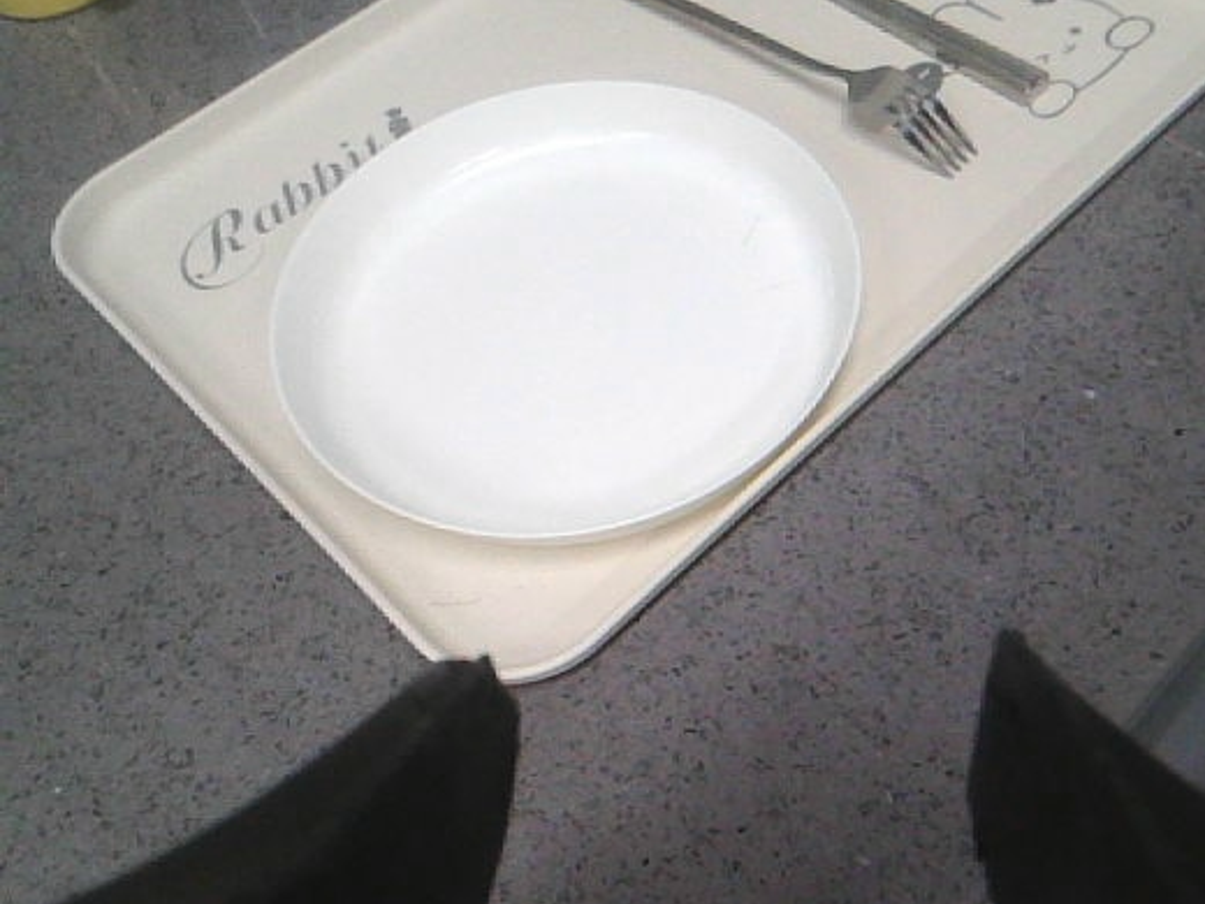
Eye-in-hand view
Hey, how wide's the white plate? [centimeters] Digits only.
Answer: 18.2
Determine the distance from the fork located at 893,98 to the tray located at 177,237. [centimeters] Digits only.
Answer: 25.8
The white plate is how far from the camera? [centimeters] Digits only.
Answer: 37.2
